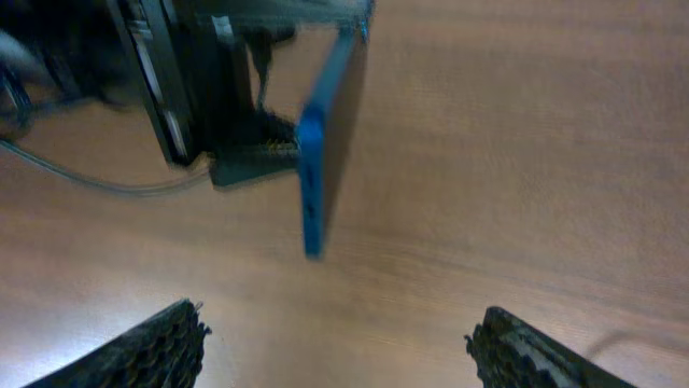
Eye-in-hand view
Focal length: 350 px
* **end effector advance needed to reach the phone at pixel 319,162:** 0.040 m.
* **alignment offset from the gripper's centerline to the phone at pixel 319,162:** Left: 0.008 m, up: 0.031 m.
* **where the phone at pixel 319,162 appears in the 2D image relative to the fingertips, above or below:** Above.
